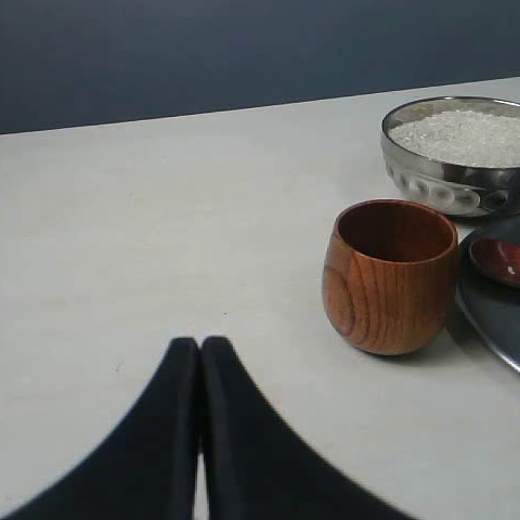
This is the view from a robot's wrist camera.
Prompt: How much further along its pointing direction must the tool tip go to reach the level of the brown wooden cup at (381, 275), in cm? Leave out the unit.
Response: 16.0

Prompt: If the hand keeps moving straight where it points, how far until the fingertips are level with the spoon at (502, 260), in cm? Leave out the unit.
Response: 24.9

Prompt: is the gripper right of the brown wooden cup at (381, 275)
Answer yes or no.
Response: no

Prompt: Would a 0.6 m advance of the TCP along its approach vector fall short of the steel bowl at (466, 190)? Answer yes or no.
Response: no

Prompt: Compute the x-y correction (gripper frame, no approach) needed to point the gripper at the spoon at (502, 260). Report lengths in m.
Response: right 0.216; down 0.078

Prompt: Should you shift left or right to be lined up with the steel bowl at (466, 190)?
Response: right

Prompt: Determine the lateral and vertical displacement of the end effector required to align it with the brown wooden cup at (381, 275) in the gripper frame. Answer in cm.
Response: right 9.9; down 4.8

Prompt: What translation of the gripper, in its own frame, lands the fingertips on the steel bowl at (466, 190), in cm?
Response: right 19.8; down 3.4; forward 27.9

